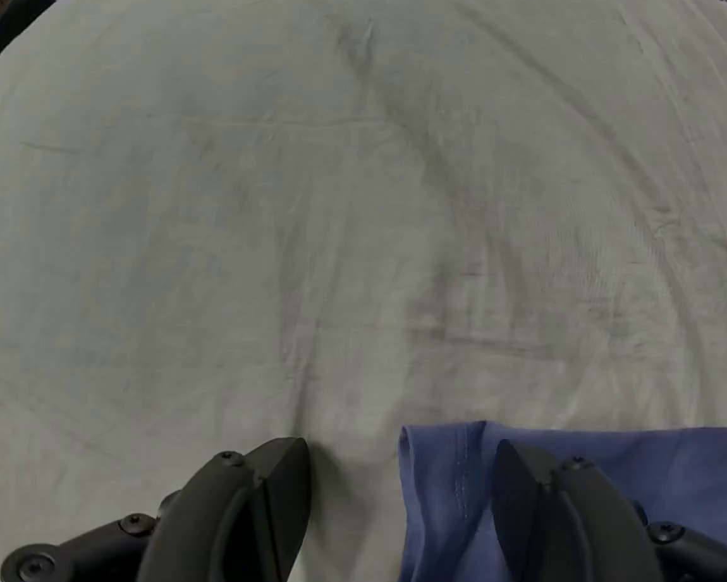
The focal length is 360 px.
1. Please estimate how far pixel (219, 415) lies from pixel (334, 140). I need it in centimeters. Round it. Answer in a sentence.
Measured in 3D, the distance from pixel (219, 415) to pixel (334, 140) is 12 cm.
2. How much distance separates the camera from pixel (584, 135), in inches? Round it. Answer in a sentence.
The distance between the lens and pixel (584, 135) is 6 in.
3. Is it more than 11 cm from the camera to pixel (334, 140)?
yes
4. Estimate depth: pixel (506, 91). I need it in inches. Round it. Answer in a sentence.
Pixel (506, 91) is at a depth of 6 in.
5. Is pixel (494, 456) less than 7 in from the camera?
yes
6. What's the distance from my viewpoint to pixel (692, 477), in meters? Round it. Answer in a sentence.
Pixel (692, 477) is at a depth of 0.09 m.
